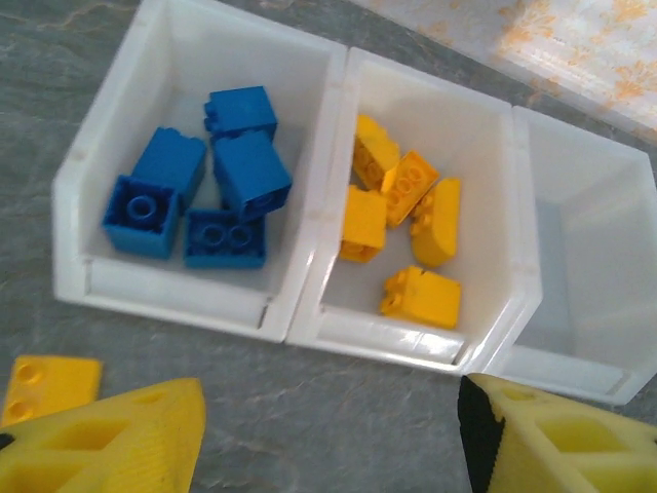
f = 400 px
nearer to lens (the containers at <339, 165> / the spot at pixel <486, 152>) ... containers at <339, 165>
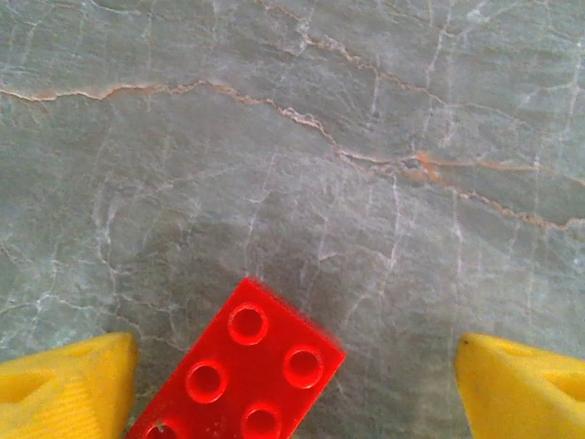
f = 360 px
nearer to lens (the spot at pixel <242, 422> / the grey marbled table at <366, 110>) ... spot at pixel <242, 422>
